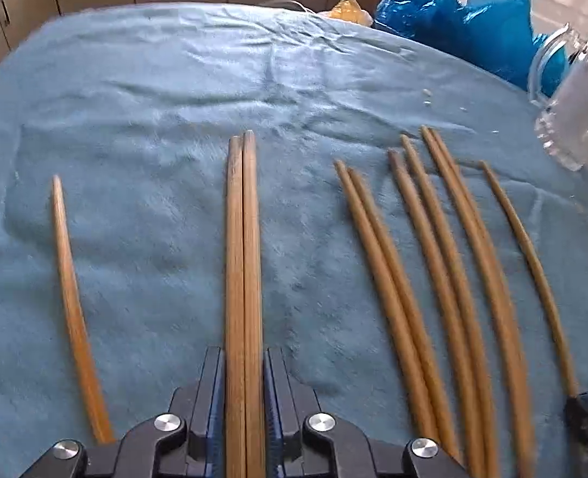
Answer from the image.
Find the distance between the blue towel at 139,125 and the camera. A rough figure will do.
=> Approximately 18 cm
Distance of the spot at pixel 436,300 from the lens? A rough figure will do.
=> Approximately 16 cm
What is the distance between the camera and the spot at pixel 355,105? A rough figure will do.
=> Approximately 23 cm
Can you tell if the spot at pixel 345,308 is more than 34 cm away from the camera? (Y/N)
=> N
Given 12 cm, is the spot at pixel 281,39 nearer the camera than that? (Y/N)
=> N
